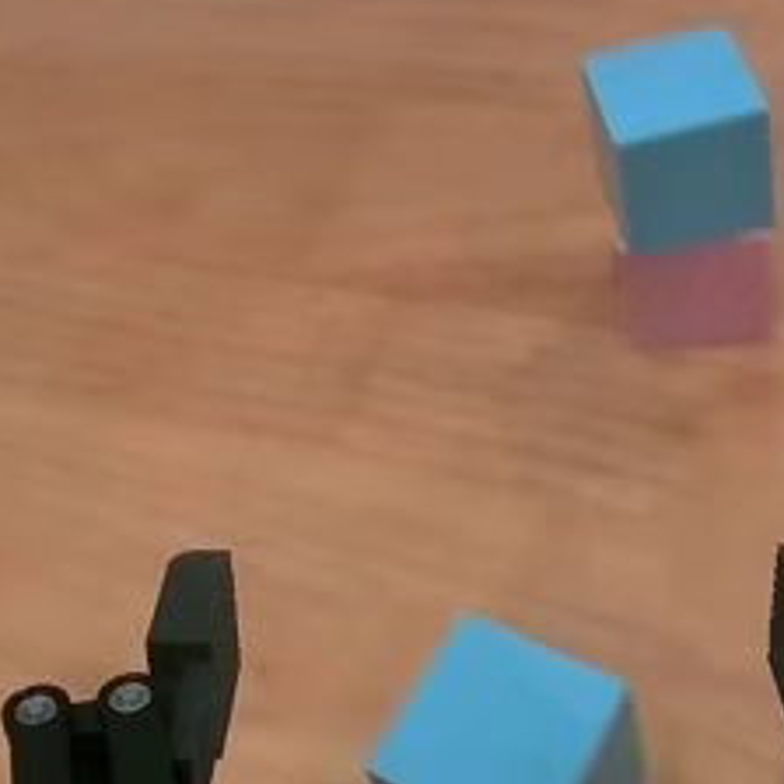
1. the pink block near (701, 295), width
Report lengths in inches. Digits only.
1.2
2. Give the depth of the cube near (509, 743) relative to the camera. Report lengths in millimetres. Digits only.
202
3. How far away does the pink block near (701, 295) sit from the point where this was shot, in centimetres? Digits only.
28.3
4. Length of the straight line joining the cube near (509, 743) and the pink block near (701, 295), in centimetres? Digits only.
11.1
